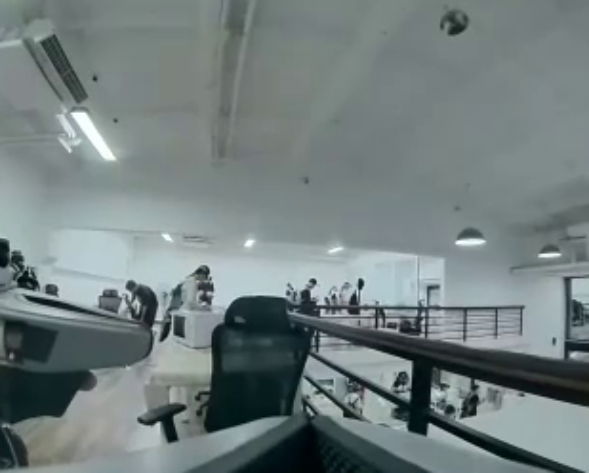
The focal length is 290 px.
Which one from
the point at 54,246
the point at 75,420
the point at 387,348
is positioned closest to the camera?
the point at 387,348

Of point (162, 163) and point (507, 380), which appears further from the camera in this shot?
point (162, 163)

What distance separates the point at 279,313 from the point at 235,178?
11.562 feet

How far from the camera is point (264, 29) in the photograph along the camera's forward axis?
8.065ft

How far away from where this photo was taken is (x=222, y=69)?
2.75 meters

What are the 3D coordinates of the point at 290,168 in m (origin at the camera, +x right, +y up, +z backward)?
(-0.064, 1.074, -4.571)

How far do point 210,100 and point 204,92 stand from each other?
107 mm

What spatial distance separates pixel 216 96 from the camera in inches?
123.01

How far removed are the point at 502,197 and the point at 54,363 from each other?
19.954ft

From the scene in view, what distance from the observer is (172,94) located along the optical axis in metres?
3.24

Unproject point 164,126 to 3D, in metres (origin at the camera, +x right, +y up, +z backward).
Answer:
(-1.791, 1.548, -3.809)

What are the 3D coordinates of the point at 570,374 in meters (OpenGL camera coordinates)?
(0.498, -0.232, -0.350)

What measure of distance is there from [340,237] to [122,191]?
138.92 inches

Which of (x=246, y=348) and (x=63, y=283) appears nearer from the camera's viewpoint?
(x=246, y=348)

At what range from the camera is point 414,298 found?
16.972 feet

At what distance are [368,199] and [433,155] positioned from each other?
4.044ft

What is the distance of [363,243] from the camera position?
465.9 cm

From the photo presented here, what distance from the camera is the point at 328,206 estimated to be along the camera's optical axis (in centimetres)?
459.2

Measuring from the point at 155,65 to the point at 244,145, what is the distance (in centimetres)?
178.9

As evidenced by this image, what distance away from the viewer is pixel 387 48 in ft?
8.32

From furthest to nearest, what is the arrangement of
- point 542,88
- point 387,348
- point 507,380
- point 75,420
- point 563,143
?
point 563,143 → point 542,88 → point 75,420 → point 387,348 → point 507,380

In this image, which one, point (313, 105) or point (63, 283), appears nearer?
point (313, 105)

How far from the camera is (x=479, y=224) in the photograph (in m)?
5.06
